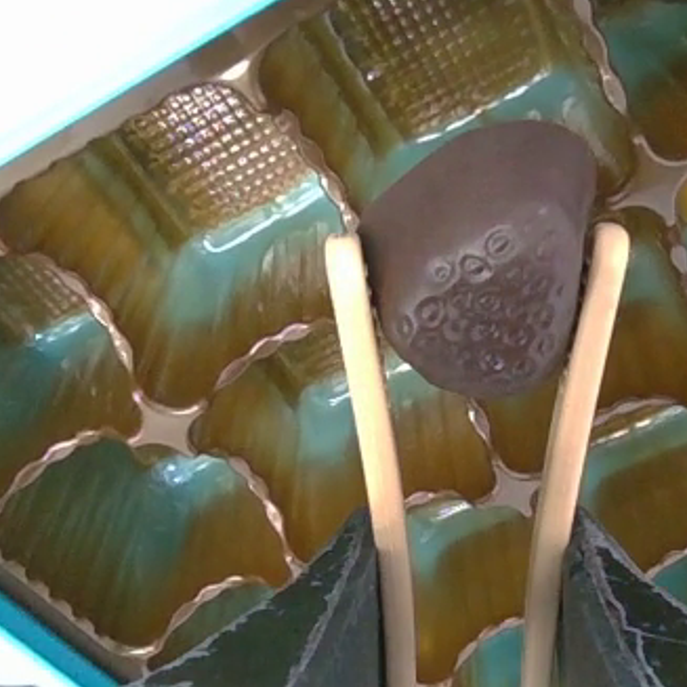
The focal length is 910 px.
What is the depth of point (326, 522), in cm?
17.6
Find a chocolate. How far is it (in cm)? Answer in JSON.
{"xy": [471, 230], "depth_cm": 10.3}
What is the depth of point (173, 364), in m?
0.15
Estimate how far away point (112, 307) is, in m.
0.14
